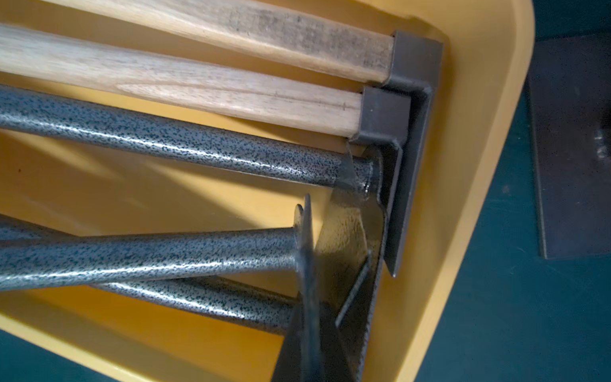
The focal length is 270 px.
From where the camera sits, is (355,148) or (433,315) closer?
(433,315)

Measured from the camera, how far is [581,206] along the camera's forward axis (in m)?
0.19

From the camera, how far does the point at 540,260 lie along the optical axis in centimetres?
19.4

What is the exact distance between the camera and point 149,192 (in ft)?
0.66

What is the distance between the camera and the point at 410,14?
165 millimetres

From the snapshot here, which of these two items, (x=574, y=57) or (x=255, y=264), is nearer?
(x=255, y=264)

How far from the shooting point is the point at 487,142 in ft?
0.39

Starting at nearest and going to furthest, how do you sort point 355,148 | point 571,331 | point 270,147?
1. point 270,147
2. point 355,148
3. point 571,331

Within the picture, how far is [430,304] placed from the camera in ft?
0.42

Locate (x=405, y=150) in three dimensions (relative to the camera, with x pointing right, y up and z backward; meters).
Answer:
(0.058, 0.022, -0.154)

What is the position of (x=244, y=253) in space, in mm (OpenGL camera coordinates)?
(-30, -29, -135)

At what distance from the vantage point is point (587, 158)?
0.602 feet

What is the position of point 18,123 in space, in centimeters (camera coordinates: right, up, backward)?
(-14.3, 3.2, -13.2)

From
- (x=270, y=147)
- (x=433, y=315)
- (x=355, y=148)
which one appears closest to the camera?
(x=433, y=315)

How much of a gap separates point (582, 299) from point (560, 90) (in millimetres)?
138

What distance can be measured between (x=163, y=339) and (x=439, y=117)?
7.71 inches

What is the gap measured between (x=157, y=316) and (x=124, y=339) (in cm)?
1.8

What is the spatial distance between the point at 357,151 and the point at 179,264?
118mm

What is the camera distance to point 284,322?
161 millimetres

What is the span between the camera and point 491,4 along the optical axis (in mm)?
127

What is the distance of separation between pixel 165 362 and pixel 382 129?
0.536 feet

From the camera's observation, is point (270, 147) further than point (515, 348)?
No

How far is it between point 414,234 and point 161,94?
0.516ft
